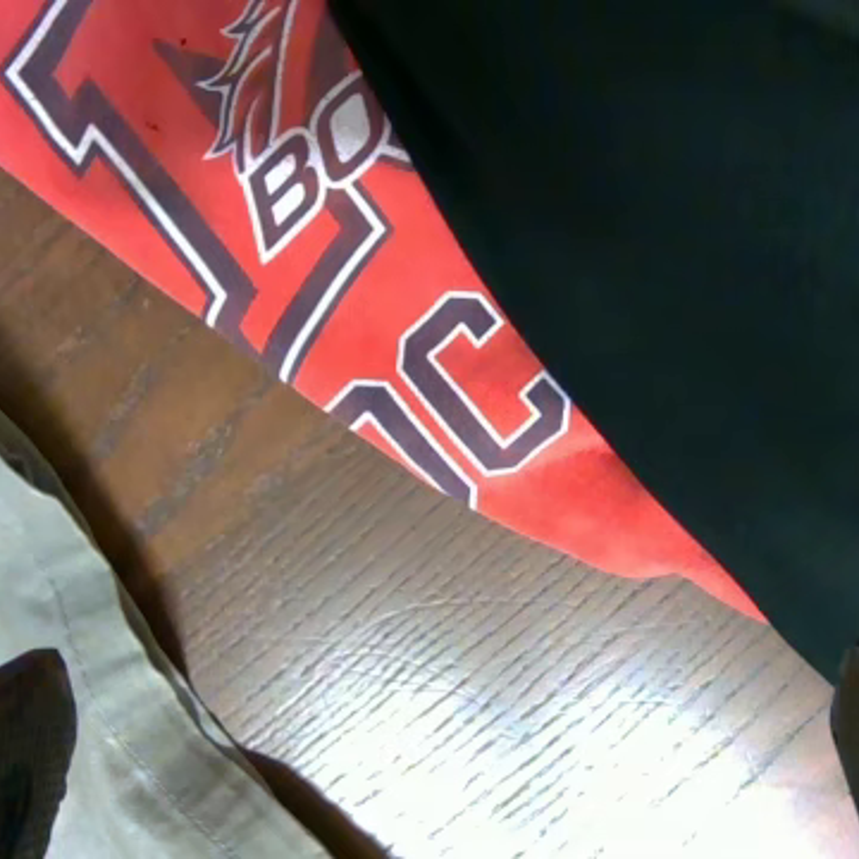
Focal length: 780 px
**Question:** Needed: the hand-frame displacement taking the fingertips to the black cloth at (831,215). Reply in plain English.
**Answer:** 99 millimeters to the right, 38 millimeters up and 133 millimeters forward in the gripper frame.

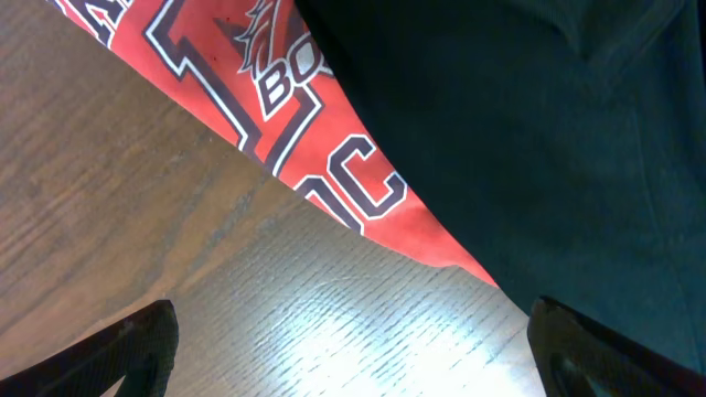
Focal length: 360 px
**Question:** Needed: the hand-frame displacement taking the fingertips to the black cloth at (527,99). Reply in plain English.
**Answer:** 99 millimeters to the right, 38 millimeters up and 133 millimeters forward in the gripper frame.

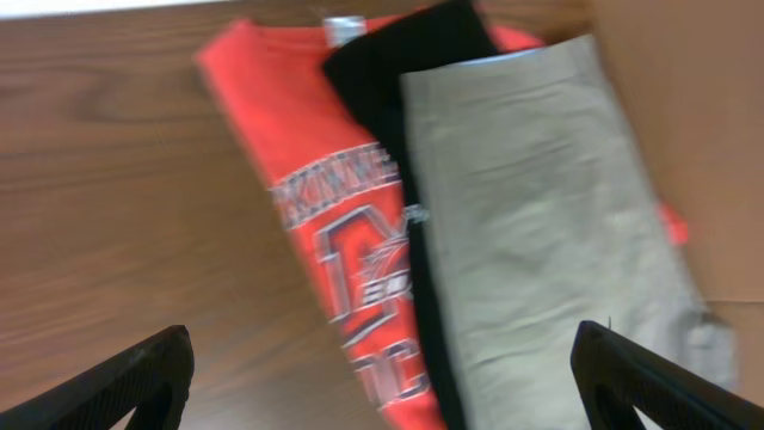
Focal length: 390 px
**Question:** Needed: the hand-frame displacement taking the fingertips to the black garment at (438,37). Reply in plain English.
**Answer:** 56 millimeters to the right, 71 millimeters up and 342 millimeters forward in the gripper frame.

